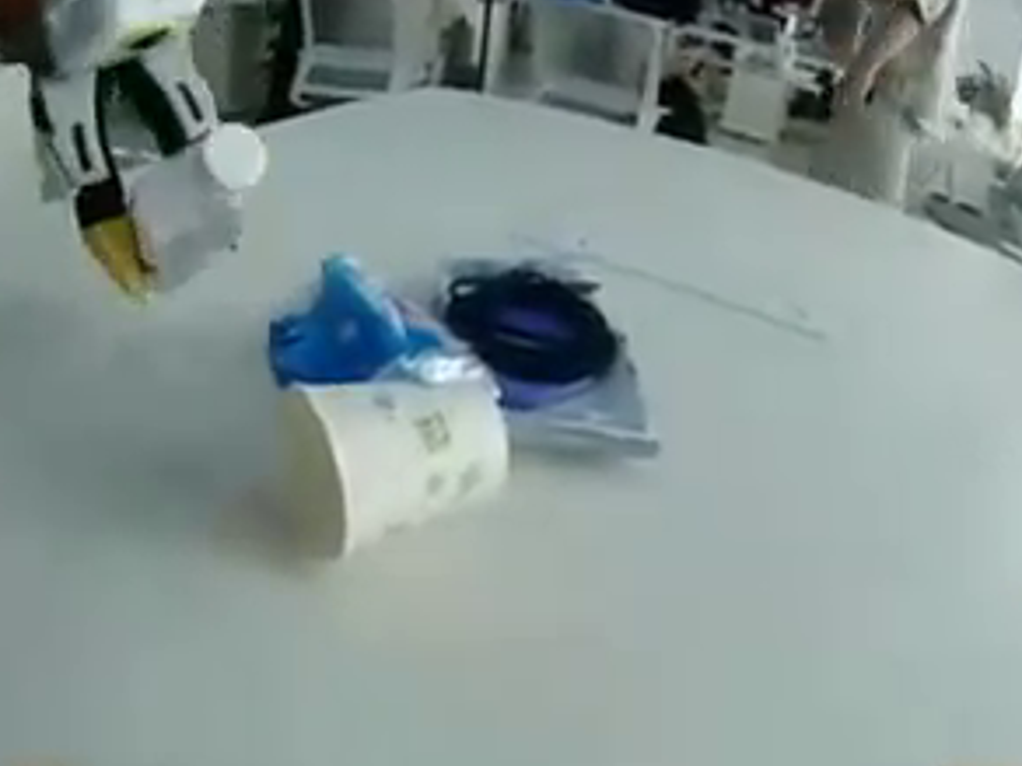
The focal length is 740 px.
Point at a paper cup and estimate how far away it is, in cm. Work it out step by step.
Position in the image: (379, 456)
Edges: (392, 383), (398, 526)
Size in pixels = sqrt((398 - 392)**2 + (526 - 383)**2) = 143 px
Physical size ~ 5.9 cm
Distance = focal length * physical size / size in pixels = 740 * 5.9 / 143 = 30.5 cm
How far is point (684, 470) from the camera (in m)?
0.383
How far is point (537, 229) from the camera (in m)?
0.642
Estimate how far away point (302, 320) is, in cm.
42.5
